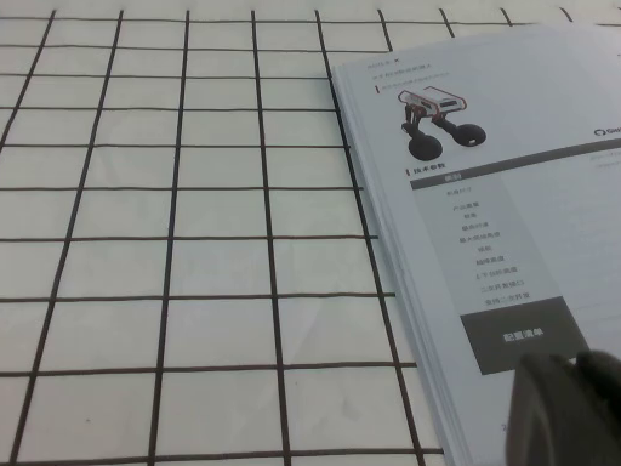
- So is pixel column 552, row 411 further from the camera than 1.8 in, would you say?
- yes
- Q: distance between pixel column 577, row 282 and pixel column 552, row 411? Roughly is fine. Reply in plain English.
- roughly 10 in
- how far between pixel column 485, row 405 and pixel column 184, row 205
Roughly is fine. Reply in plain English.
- They're about 7 in apart.
